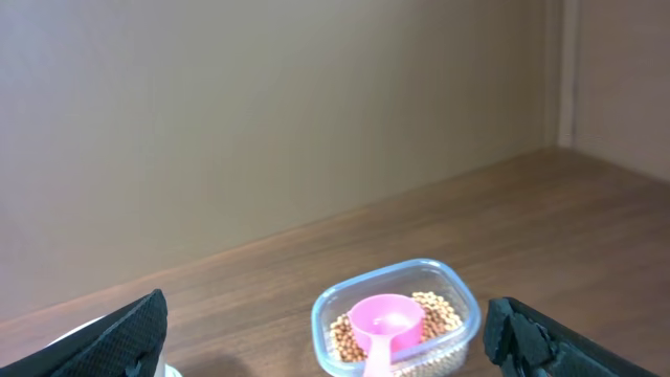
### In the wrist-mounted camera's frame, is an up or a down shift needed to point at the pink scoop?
Down.

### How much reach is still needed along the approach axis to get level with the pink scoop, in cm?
Roughly 20.9 cm.

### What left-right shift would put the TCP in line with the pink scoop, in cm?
Right 6.0 cm.

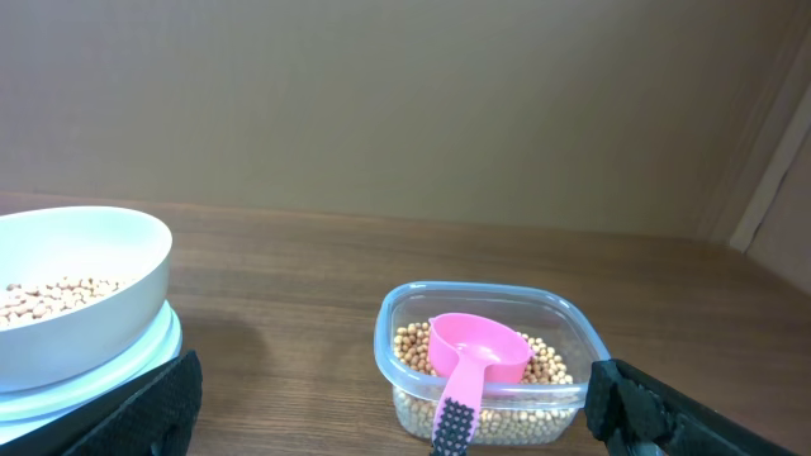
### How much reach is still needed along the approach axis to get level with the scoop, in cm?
Roughly 17.7 cm.

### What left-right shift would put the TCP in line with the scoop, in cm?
Right 7.3 cm.

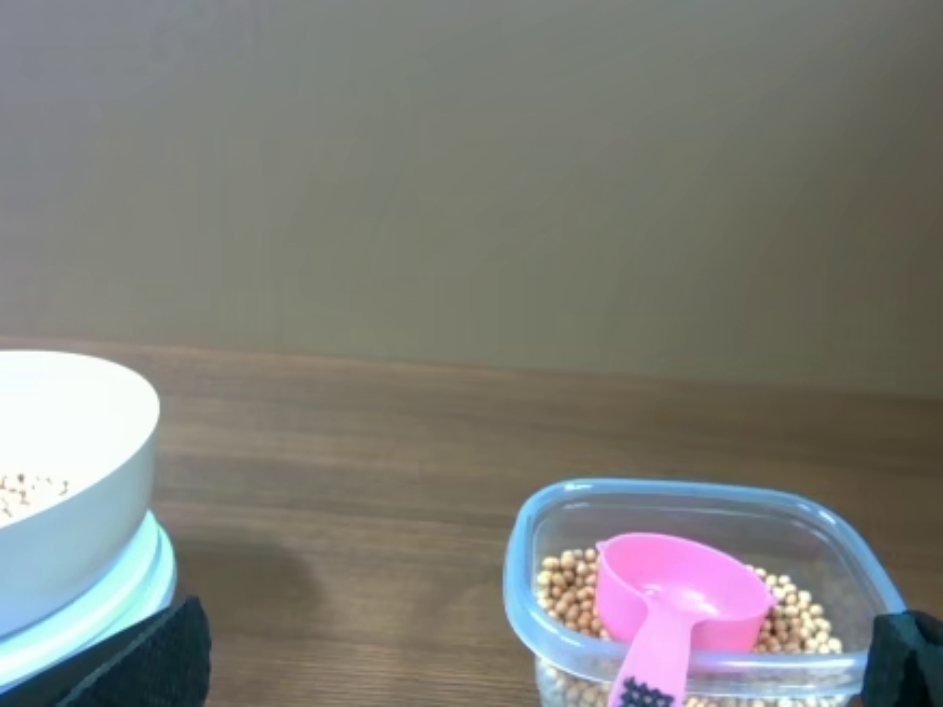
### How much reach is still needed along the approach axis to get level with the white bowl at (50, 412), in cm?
Roughly 24.2 cm.

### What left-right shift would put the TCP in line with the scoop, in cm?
Right 7.2 cm.

